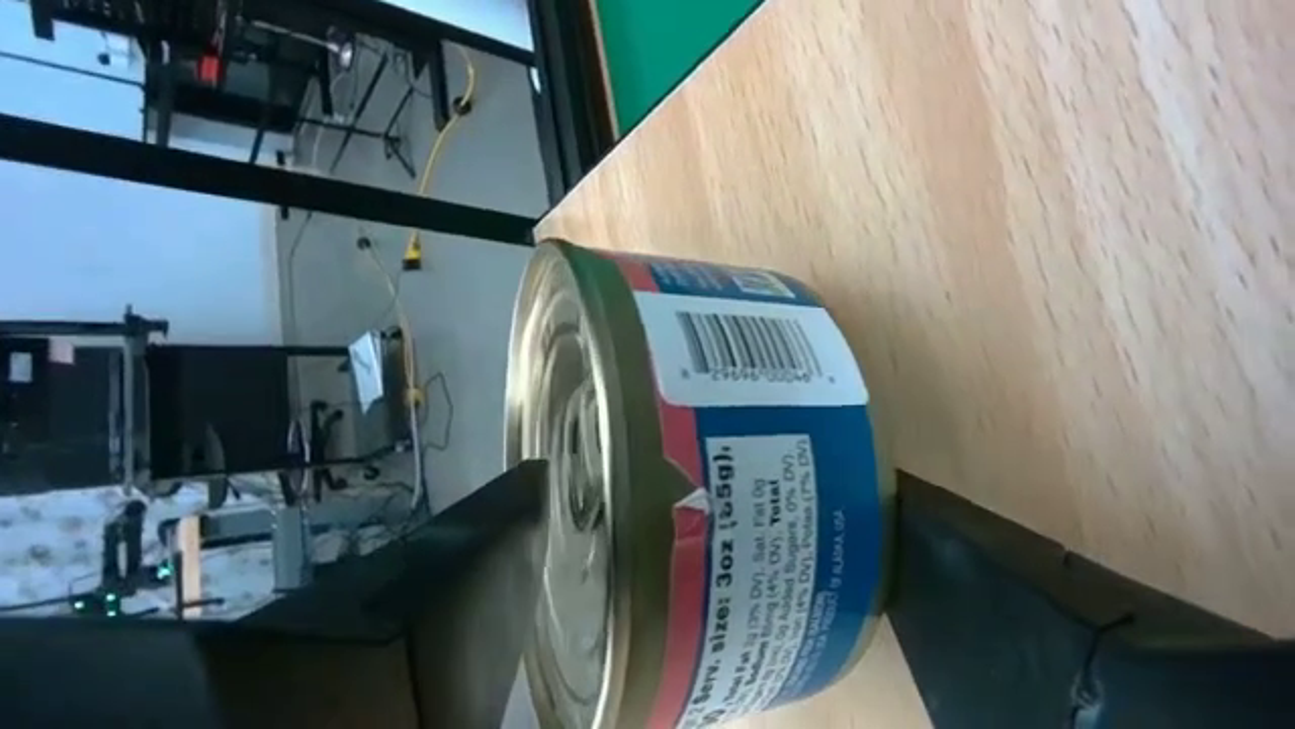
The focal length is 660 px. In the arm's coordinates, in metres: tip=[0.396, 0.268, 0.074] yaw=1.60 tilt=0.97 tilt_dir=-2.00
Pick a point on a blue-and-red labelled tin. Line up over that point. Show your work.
Blue-and-red labelled tin: at (699, 509)
Where the gripper would land: (714, 485)
Gap right in the picture ≈ 0.018 m, ignoring height (the point only appears left of the landing spot because of the viewpoint)
Gap up in the picture ≈ 0.001 m
Picture right, in the arm's axes = (cos(yaw), sin(yaw)) = (cos(1.60), sin(1.60)) = (-0.029, 1.000)
Picture up, in the arm's axes = (-sin(yaw), cos(yaw)) = (-1.000, -0.029)
Move = gap right · picture right + gap up · picture up = 0.018 · (-0.029, 1.000) + 0.001 · (-1.000, -0.029) = (-0.002, 0.018) m
Target = tip + move = (0.396, 0.268) + (-0.002, 0.018) = (0.394, 0.286) m
Length of the move = √((-0.002)² + 0.018²) = 0.018 m
Lined up before moving (within 0.02 m)? 0.018 < 0.02, so yes
